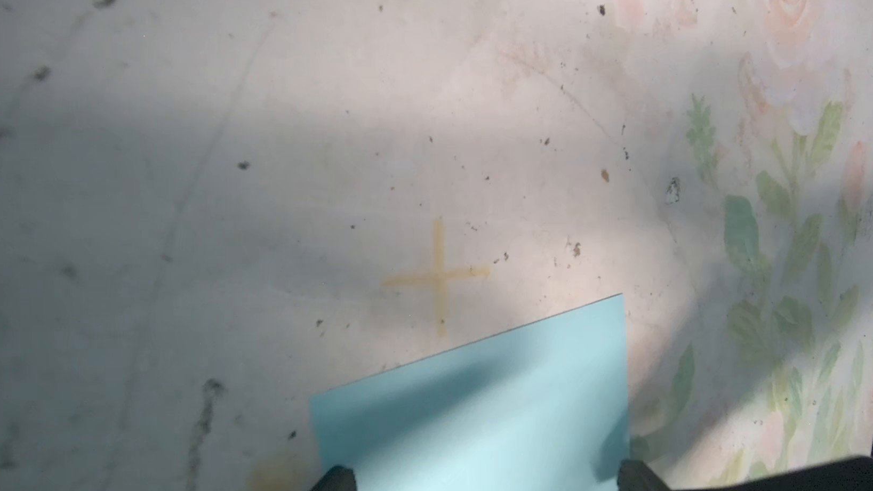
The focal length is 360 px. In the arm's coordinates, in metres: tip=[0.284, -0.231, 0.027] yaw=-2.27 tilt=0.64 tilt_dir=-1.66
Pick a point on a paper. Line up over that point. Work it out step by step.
Paper: pixel (471, 438)
Going straight down, the gripper lands at: (457, 434)
Gap right in the image ≈ 0.005 m
Gap up in the image ≈ -0.003 m
Image right, in the arm's axes = (cos(yaw), sin(yaw)) = (cos(-2.27), sin(-2.27)) = (-0.644, -0.765)
Image up, in the arm's axes = (-sin(yaw), cos(yaw)) = (0.765, -0.644)
Move = gap right * image right + gap up * image up = 0.005 * (-0.644, -0.765) + (-0.003) * (0.765, -0.644) = (-0.006, -0.002) m
Target = tip + move = (0.284, -0.231) + (-0.006, -0.002) = (0.278, -0.233) m
Length of the move = sqrt((-0.006)^2 + (-0.002)^2) = 0.006 m
Lined up before moving (within 0.02 m)? 0.006 < 0.02, so yes
